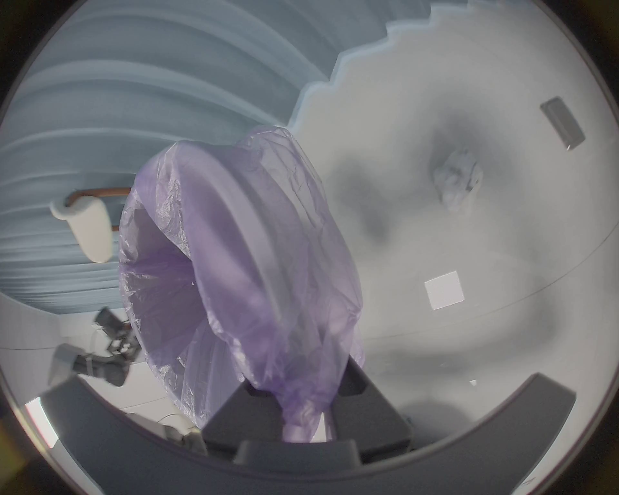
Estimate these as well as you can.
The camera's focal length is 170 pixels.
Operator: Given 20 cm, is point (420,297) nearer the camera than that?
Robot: no
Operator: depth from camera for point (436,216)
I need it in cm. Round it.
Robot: Depth: 29 cm.
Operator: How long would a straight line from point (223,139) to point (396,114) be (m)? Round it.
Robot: Estimated: 0.55 m.
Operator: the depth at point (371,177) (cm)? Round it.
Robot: Its depth is about 38 cm.
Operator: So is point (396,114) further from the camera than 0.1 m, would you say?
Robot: yes
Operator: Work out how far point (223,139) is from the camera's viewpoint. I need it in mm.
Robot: I'd say 490 mm.
